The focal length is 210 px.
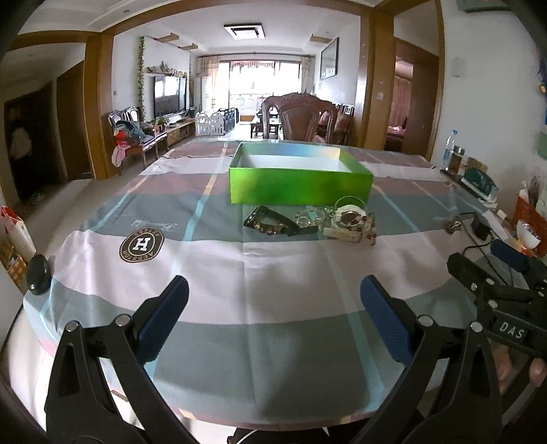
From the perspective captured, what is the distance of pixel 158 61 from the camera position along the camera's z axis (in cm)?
298.9

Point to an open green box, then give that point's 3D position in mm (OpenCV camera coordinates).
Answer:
[301, 186], at (50, -55, 379)

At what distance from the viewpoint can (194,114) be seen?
508.2 centimetres

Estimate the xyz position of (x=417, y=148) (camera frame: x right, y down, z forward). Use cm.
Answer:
(228.6, -108.7, 264.2)

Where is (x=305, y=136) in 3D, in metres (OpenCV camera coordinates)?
(0.184, -0.472, 1.165)

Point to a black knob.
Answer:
[38,273]

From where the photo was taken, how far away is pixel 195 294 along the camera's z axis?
219 millimetres

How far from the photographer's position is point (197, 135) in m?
4.675

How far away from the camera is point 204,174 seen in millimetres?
517

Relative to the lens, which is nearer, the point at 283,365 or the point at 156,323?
the point at 156,323

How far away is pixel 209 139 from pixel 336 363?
929mm

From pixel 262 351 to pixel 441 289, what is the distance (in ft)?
0.869

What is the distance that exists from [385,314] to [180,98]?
5.886 meters

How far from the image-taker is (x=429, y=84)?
2051 mm

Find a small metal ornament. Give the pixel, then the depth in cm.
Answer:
[453,225], 35.6 cm

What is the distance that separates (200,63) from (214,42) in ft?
3.469

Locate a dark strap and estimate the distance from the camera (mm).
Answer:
(270, 222), 349 mm

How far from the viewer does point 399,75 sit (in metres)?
3.513

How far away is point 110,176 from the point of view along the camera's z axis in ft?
8.178

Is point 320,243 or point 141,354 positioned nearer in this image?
point 141,354

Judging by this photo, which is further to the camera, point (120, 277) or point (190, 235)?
point (190, 235)
